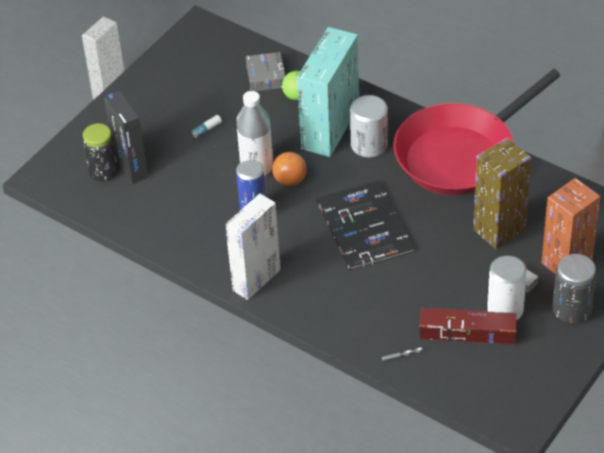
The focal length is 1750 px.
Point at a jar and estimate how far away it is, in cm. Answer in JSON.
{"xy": [574, 288], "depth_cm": 316.5}
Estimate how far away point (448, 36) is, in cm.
509.7
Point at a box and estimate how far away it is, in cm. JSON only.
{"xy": [570, 224], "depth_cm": 319.3}
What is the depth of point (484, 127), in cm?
356.8
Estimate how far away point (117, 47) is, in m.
4.83
